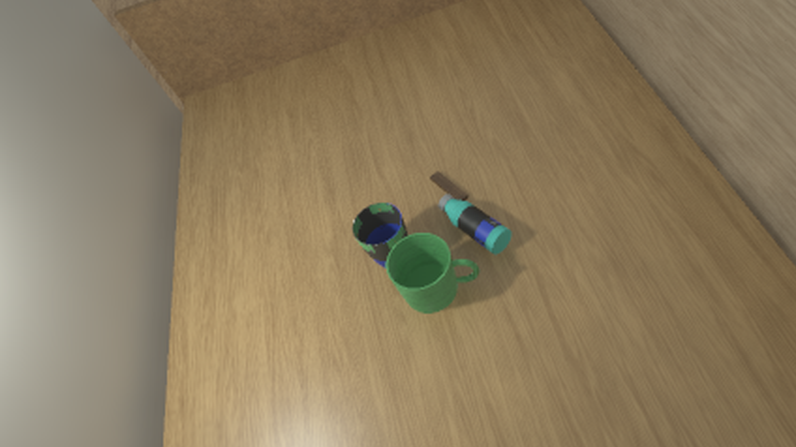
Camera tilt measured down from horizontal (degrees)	52
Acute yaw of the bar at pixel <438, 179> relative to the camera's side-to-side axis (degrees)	53
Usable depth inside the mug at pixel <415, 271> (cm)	8
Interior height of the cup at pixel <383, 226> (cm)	9
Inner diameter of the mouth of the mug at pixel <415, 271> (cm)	9
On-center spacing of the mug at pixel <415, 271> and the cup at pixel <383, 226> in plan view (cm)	10
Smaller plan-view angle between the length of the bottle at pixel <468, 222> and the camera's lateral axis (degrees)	49
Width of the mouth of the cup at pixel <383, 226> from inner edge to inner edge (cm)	8
